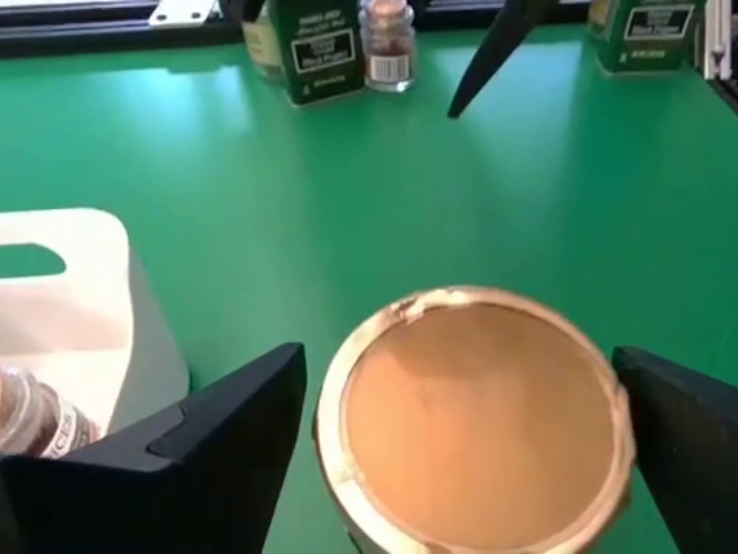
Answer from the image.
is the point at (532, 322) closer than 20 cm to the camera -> yes
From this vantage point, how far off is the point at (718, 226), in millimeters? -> 262 mm
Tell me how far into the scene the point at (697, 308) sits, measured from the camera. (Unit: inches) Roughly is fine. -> 9 in
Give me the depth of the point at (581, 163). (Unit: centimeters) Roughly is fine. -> 31 cm
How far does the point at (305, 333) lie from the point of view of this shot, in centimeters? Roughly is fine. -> 24 cm
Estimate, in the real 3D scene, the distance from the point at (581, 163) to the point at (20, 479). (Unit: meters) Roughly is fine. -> 0.32 m
